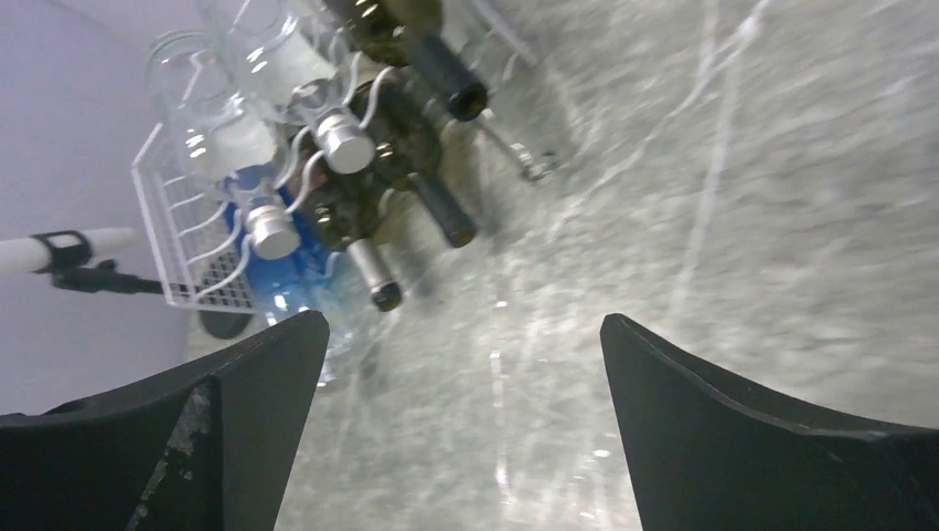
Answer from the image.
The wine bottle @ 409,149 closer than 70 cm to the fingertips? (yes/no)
Yes

